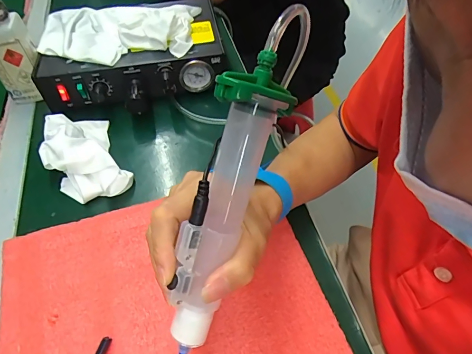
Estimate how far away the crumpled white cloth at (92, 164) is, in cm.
40.3
